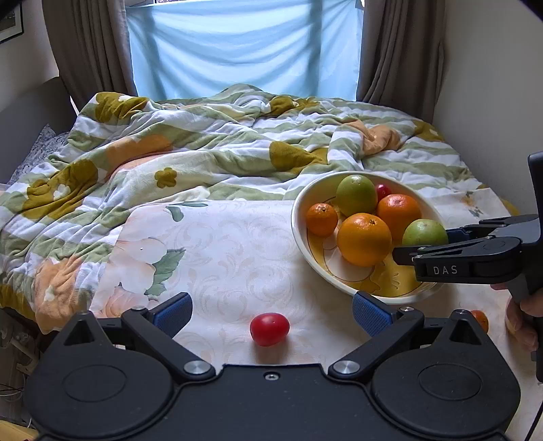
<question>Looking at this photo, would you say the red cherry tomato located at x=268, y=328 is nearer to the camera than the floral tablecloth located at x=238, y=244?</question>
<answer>Yes</answer>
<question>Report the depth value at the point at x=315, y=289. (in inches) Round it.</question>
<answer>10in or so.</answer>
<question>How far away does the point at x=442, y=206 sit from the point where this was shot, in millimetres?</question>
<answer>341mm.</answer>
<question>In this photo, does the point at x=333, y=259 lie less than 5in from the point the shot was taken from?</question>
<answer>No</answer>
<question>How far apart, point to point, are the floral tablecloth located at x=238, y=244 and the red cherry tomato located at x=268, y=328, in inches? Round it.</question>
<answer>Estimated: 5in.</answer>
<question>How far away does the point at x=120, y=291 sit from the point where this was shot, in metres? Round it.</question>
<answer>It's 0.24m away.</answer>
